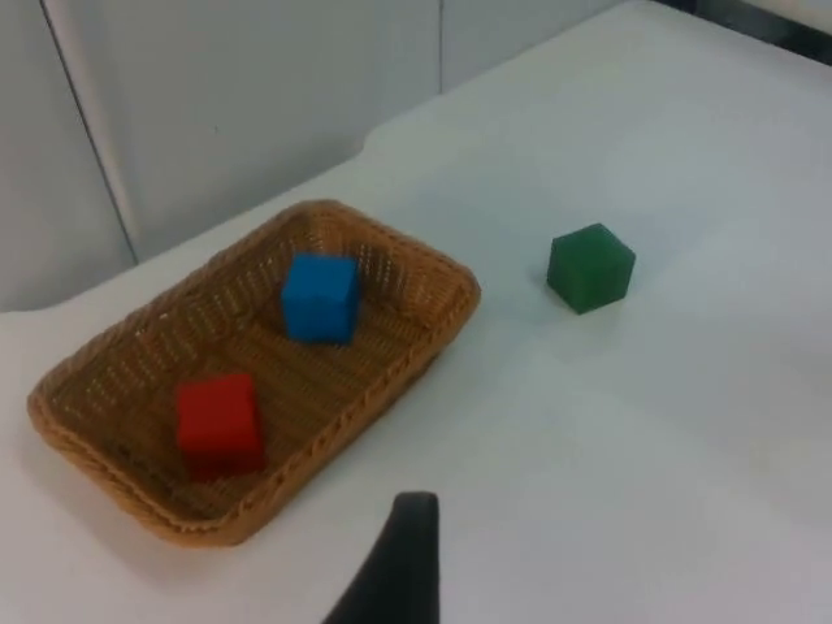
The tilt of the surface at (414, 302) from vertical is 18 deg.
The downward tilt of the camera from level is 44 deg.
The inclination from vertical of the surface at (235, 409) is 89 deg.
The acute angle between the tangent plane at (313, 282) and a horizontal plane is 1 deg.
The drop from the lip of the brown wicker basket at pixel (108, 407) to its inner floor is 5.4 cm.
